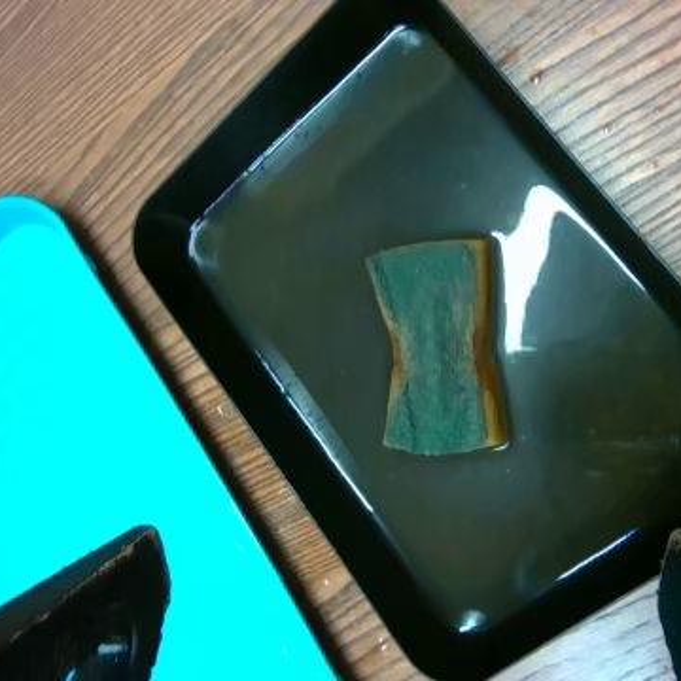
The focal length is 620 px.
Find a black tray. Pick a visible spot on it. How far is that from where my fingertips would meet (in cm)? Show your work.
Where the fingertips would meet: pixel (409, 563), depth ≈ 9.5 cm
Black tray: pixel (384, 150), depth ≈ 29.8 cm
Forward = object depth - fingertip depth = 29.8 - 9.5 = 20.3 cm
Right of the fingertips ≈ -1.2 cm
Down from the fingertips ≈ -12.6 cm
Straight-line distance = sqrt(forward^2 + right^2 + down^2) = sqrt(20.3^2 + (-1.2)^2 + (-12.6)^2) = 23.9 cm
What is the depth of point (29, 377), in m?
0.37
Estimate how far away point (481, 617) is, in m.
0.29
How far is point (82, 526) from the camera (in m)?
0.37
